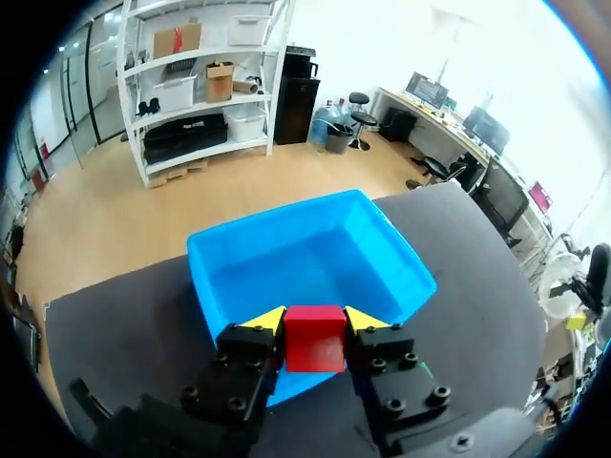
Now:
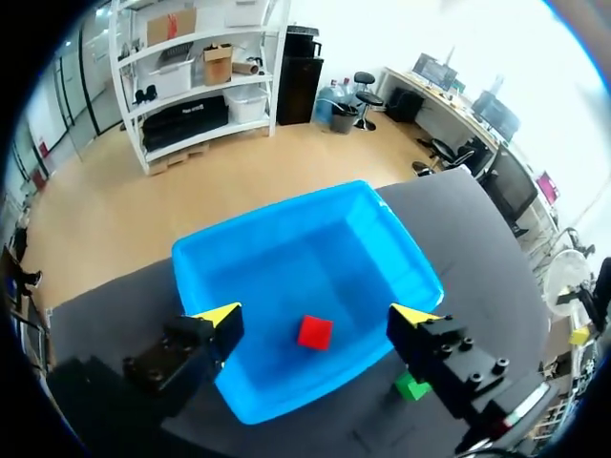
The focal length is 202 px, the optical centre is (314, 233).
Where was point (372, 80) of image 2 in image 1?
[367, 100]
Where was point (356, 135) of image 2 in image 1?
[351, 155]
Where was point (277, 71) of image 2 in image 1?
[275, 90]
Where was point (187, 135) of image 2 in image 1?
[187, 150]
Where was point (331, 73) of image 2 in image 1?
[326, 94]
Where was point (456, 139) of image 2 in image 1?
[448, 156]
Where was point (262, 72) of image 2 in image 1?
[260, 92]
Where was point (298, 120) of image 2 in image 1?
[294, 140]
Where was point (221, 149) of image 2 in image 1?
[220, 166]
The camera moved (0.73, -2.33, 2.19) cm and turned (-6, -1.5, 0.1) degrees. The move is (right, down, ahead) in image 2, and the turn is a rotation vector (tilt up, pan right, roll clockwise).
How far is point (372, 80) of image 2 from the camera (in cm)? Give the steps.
Same point in image 1: (367, 100)
Lens distortion: too large to triangulate
Estimated depth ≈ 159.5 cm
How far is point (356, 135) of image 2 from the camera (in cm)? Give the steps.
Same point in image 1: (351, 155)
Lens distortion: too large to triangulate
Estimated depth ≈ 178.1 cm
